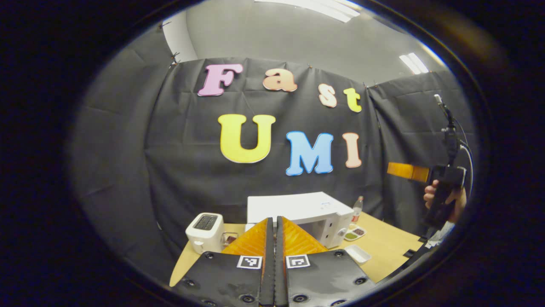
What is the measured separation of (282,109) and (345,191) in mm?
852

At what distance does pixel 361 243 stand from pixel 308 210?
1.438 feet

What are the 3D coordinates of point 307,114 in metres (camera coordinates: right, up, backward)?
(0.241, 0.335, -0.900)

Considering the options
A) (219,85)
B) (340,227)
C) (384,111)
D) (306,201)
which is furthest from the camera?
(384,111)

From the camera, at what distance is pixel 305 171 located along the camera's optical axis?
0.91 metres

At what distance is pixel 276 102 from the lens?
33.69 inches

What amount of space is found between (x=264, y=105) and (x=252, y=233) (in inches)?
34.00

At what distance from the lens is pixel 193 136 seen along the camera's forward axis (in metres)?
0.70

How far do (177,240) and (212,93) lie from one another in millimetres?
1240

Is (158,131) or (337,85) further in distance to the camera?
(337,85)

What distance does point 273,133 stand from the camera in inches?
33.45

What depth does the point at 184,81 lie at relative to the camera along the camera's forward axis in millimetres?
678

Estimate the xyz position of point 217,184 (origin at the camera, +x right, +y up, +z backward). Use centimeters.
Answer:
(-32.4, -18.7, -73.8)

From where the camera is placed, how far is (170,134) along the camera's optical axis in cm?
65.1

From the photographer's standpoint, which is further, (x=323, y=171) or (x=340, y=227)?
(x=323, y=171)

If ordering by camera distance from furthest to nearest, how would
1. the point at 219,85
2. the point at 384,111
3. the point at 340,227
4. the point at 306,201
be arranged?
1. the point at 384,111
2. the point at 219,85
3. the point at 306,201
4. the point at 340,227

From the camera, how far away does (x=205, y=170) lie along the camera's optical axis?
718 mm

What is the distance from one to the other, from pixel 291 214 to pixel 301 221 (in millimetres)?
51

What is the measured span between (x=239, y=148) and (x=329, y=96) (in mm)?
849

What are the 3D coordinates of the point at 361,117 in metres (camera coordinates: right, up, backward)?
(0.836, 0.417, -1.047)

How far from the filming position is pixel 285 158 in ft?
2.83

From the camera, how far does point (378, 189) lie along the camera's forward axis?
3.208 ft

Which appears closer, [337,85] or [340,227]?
[340,227]
